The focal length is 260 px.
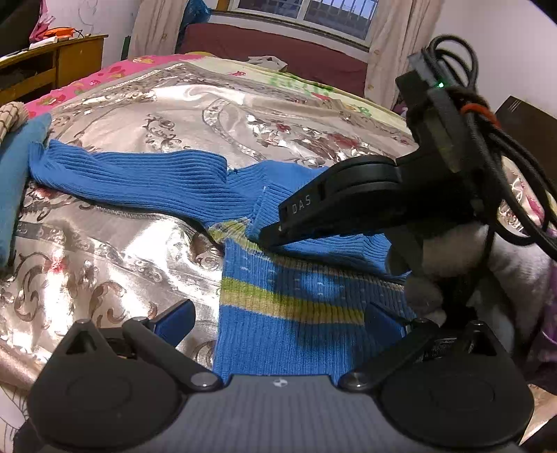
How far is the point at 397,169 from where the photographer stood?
11.5 cm

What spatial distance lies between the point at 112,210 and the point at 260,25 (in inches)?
91.64

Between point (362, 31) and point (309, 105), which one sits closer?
point (309, 105)

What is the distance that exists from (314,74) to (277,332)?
2.112 meters

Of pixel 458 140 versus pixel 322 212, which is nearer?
pixel 458 140

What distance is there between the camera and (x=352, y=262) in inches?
9.57

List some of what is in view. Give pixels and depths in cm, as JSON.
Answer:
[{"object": "shiny floral bedspread", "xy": [115, 244], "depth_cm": 18.9}, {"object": "small blue ribbed sweater", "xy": [279, 335], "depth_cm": 18.5}]

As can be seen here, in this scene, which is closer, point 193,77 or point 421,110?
point 421,110

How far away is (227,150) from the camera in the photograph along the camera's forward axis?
355mm

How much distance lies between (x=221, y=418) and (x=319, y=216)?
0.109 meters

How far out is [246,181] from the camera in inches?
12.37

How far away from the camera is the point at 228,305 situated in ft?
0.627

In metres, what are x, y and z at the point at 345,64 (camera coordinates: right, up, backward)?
(0.534, 1.452, -1.705)

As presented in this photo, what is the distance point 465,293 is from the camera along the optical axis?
0.111 meters

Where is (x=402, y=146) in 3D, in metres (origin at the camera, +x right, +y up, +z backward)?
(0.388, 0.306, -0.722)

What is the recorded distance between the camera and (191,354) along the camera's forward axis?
0.516 feet

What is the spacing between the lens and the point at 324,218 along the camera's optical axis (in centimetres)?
13.8

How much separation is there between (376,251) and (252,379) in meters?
0.234
